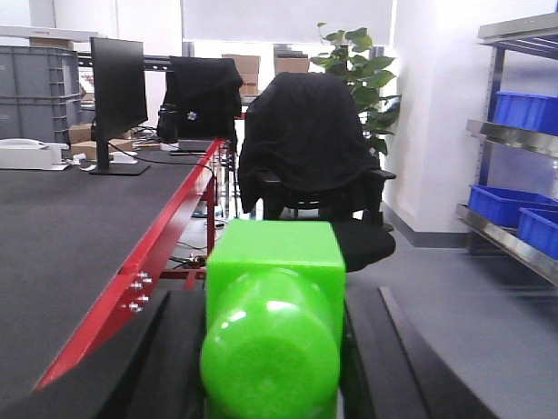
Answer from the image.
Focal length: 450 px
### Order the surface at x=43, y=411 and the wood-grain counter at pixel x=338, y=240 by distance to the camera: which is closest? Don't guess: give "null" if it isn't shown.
null

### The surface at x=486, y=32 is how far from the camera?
That's 2.95 m.

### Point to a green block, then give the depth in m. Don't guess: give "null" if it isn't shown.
x=272, y=292, 0.09 m

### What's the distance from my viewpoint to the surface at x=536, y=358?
Maybe 2.35 m.

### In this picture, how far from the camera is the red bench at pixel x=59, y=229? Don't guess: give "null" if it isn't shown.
Estimated at 1.04 m.

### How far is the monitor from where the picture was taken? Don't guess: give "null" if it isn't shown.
Approximately 1.74 m.

